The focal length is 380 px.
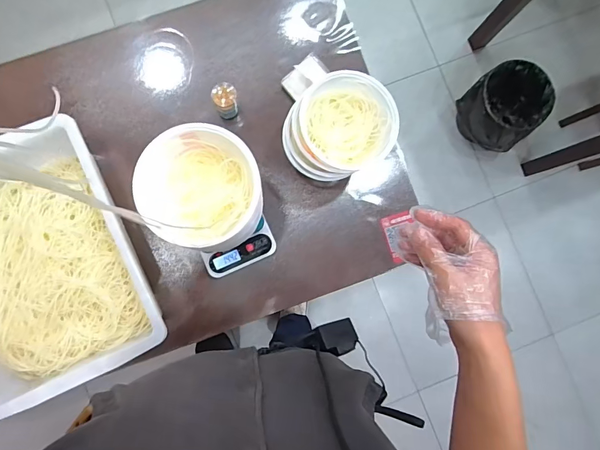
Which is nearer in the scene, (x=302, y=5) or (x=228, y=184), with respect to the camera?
(x=228, y=184)

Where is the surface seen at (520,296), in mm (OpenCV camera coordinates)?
(870, 282, 1540)

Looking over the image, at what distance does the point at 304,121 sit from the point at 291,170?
0.523 feet

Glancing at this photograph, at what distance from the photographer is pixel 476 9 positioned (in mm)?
1659

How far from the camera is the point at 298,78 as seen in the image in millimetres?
777

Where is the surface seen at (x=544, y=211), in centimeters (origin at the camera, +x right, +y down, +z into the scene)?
(96.9, -5.3, 156.0)

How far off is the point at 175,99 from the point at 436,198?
1.162 meters

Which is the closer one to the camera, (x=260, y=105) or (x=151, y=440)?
(x=151, y=440)

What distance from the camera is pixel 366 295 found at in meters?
1.539

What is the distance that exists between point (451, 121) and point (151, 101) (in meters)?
1.210

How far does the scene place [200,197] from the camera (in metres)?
0.551

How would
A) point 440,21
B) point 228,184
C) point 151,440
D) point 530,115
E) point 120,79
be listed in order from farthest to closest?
point 440,21, point 530,115, point 120,79, point 228,184, point 151,440

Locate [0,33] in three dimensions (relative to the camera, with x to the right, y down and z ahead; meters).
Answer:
(-1.143, -0.731, 1.400)

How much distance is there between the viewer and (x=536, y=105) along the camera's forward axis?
1.404 meters

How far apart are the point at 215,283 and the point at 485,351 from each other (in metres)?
0.565

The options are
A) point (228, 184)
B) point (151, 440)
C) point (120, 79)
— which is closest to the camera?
point (151, 440)

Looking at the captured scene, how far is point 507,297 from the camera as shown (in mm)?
1574

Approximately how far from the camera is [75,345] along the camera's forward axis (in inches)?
25.83

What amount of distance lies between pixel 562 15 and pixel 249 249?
1846mm

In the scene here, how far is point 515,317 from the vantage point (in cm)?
154.8

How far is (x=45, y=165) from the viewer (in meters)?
0.693

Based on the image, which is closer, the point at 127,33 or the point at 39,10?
the point at 127,33

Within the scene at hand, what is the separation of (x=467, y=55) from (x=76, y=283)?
1647mm
